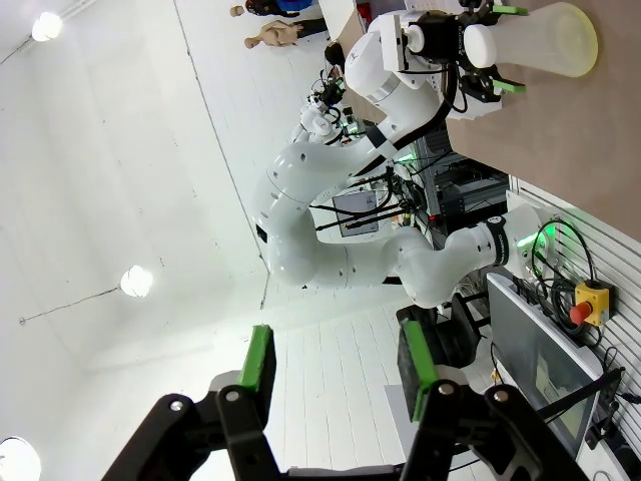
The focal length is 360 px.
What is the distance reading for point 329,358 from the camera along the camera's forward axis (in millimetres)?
3451

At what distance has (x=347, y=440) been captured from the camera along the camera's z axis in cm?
255.0

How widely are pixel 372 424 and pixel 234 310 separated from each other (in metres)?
2.561

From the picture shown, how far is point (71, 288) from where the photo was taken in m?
4.192

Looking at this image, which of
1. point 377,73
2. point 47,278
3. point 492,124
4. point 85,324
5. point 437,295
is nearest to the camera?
point 377,73

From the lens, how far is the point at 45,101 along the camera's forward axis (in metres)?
3.851

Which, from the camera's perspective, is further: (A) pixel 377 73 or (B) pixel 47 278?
(B) pixel 47 278

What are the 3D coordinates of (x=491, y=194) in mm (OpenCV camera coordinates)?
(1049, -313, 2078)

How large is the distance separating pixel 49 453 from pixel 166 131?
422.0cm

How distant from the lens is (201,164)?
4.588m

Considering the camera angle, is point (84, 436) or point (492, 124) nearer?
point (492, 124)

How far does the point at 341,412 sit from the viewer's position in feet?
9.227

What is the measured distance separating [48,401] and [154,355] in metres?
1.564

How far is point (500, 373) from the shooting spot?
1191mm

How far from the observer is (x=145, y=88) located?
409.7 centimetres

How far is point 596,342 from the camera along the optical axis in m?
0.645

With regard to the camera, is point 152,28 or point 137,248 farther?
point 137,248

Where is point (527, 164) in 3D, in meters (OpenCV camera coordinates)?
(0.383, -0.150, 0.593)

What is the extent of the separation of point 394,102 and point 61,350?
4.932m

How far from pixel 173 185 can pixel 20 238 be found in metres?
2.250

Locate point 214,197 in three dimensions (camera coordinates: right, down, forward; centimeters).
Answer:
(-146.1, -64.5, 477.1)

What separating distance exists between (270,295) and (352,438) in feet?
8.317

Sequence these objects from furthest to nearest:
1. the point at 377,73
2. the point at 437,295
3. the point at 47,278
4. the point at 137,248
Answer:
the point at 137,248, the point at 47,278, the point at 437,295, the point at 377,73
